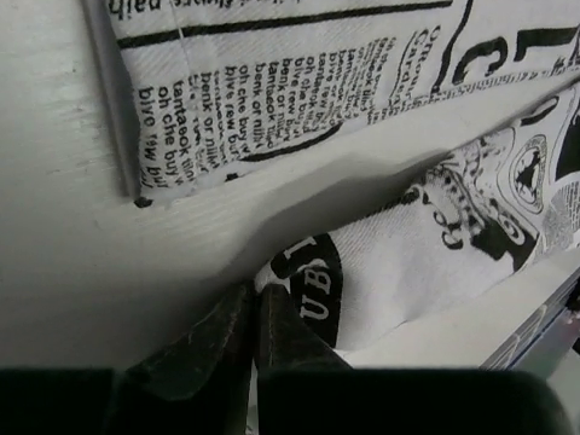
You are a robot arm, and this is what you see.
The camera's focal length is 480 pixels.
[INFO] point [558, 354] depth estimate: 102.9 centimeters.
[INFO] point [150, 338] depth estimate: 12.5 centimeters.
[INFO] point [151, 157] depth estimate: 9.8 centimeters.
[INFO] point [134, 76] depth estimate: 8.8 centimeters.
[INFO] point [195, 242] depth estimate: 12.3 centimeters.
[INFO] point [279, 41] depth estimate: 10.6 centimeters.
